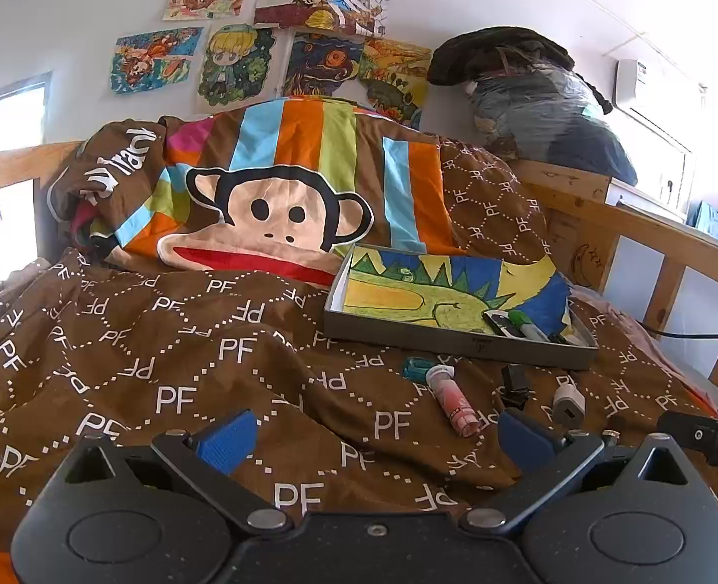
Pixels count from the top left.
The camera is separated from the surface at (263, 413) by 27.5 centimetres.
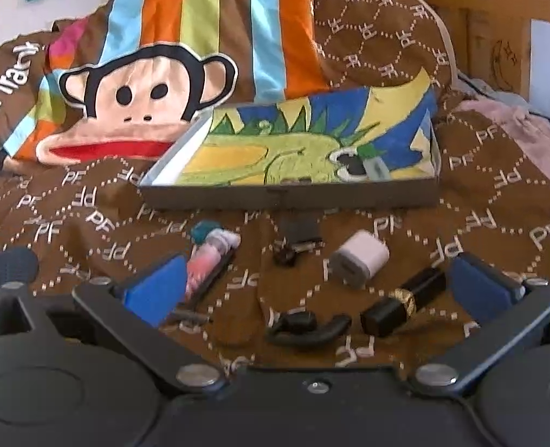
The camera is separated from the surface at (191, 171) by 65.3 centimetres.
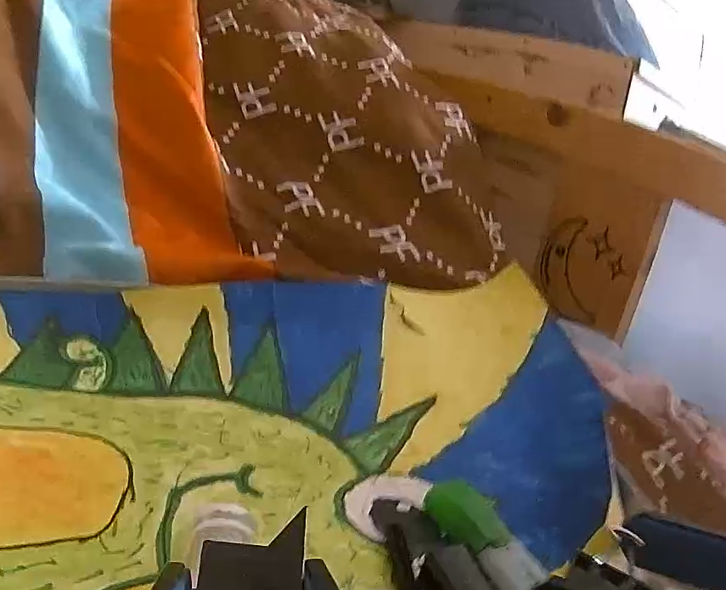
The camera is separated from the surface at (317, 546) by 24.4 centimetres.
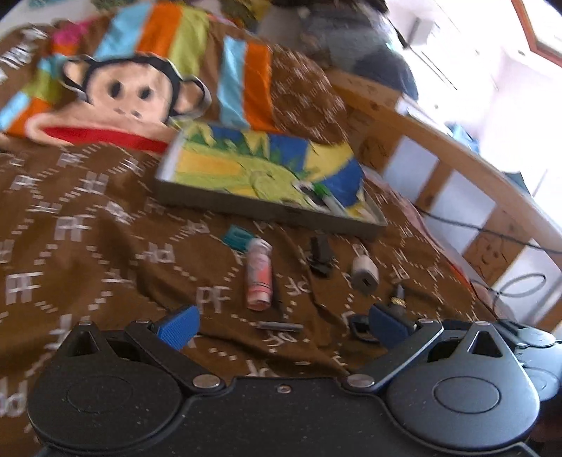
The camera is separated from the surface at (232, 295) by 24.6 centimetres.
